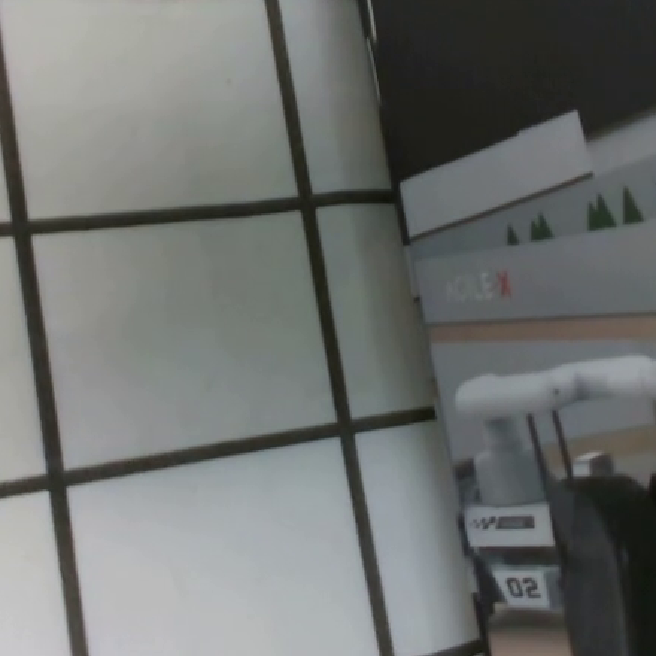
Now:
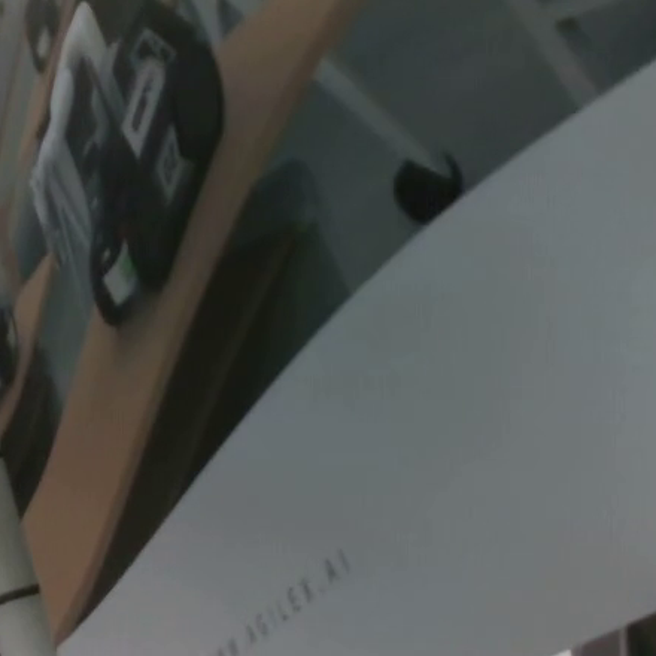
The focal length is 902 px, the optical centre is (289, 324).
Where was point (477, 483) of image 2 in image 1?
out of view
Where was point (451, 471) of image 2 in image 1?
out of view
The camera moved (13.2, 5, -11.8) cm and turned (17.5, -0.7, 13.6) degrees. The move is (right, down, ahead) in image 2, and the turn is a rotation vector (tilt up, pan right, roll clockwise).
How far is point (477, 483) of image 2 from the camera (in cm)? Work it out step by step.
Match in image 1: out of view, so can't triangulate
Depth ≈ 13.1 cm
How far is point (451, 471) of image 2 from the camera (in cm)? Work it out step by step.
Match in image 1: out of view, so can't triangulate
Depth ≈ 13.4 cm
